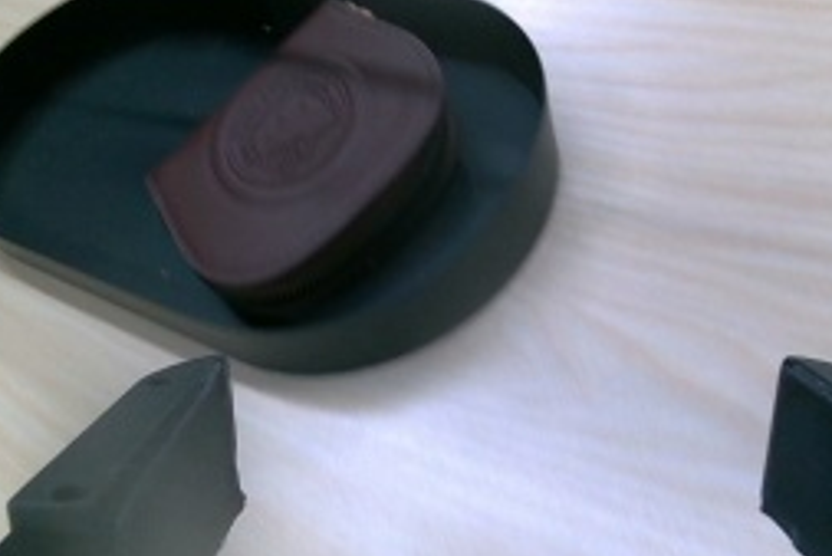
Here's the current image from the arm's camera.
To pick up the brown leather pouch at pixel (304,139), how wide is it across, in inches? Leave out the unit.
4
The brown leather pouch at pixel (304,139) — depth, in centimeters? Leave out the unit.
24
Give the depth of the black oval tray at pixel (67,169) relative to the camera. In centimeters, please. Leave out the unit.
33
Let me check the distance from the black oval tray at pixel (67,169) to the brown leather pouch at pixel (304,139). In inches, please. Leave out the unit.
6
